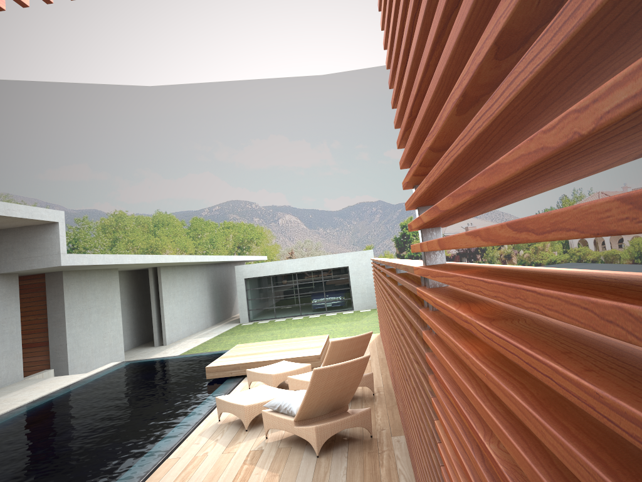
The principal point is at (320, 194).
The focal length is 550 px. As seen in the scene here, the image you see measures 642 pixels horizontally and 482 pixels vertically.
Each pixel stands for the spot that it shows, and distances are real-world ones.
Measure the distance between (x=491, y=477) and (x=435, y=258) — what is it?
1.01 m

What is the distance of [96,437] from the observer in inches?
269

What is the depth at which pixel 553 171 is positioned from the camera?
0.70 metres

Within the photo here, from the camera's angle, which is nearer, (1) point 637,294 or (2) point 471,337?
(1) point 637,294

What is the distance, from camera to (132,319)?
21713 mm

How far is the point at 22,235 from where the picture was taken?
1169 cm

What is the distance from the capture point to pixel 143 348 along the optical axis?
21.0 meters

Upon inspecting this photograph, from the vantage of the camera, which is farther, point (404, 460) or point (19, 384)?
point (19, 384)

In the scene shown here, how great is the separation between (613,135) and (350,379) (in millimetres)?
5412

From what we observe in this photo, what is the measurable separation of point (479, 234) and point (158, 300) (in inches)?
872

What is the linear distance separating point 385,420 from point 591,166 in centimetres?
595

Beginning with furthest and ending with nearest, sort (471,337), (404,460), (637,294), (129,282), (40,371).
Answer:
(129,282), (40,371), (404,460), (471,337), (637,294)

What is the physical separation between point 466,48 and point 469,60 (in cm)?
13

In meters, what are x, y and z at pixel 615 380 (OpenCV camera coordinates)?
(0.29, 0.18, 0.54)

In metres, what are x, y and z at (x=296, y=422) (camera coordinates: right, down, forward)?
(-0.24, 2.25, 5.49)

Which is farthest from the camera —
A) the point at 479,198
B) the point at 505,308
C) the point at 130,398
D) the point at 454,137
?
the point at 130,398

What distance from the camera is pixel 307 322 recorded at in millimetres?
23420

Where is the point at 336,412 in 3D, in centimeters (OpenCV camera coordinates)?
(16, 227, 578)

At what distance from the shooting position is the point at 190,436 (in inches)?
250

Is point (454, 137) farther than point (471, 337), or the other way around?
point (471, 337)

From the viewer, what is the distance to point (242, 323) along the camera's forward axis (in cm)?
2679

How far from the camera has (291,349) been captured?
1036 cm

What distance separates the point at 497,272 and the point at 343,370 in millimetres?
4571
